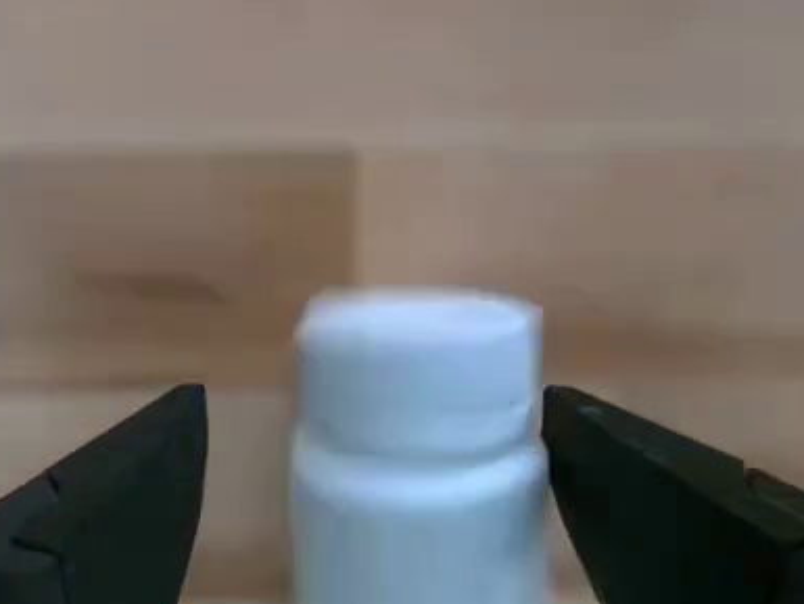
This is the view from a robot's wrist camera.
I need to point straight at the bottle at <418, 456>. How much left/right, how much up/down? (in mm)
right 4 mm, then down 2 mm
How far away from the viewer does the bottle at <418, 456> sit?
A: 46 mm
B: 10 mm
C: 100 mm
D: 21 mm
C
